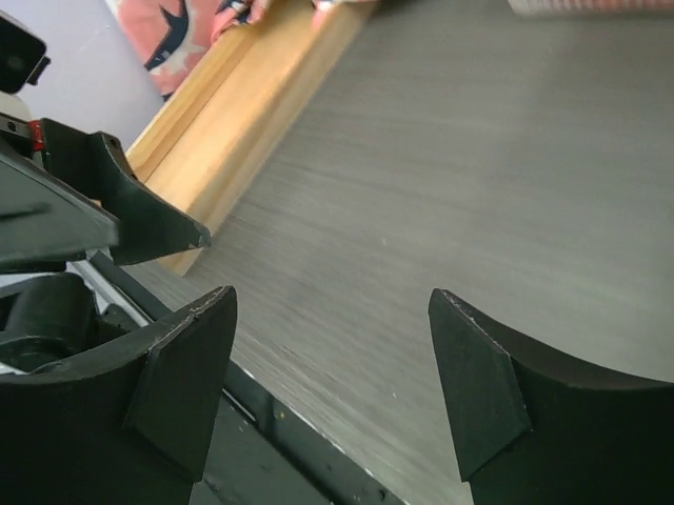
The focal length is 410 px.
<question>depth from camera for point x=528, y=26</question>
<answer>45.2 cm</answer>
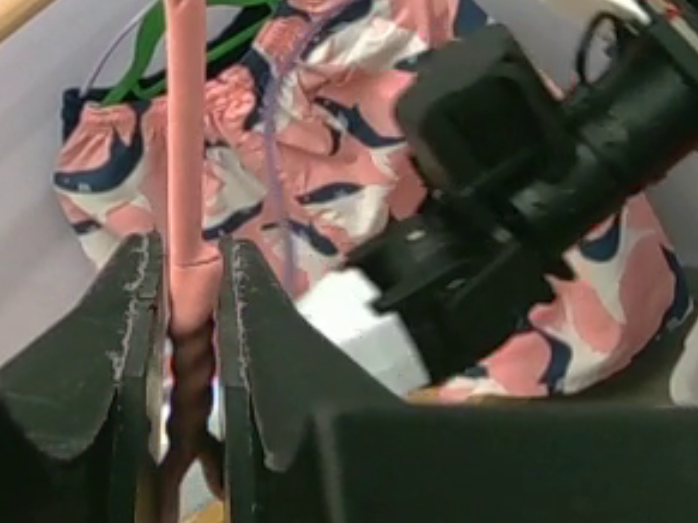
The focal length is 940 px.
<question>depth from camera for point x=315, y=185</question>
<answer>85.4 cm</answer>
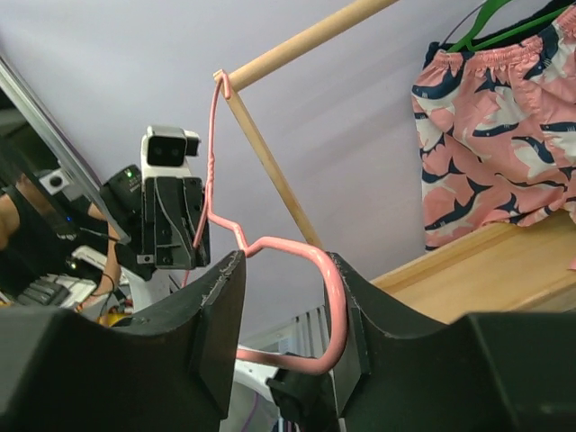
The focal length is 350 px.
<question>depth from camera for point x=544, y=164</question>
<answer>59.4 cm</answer>
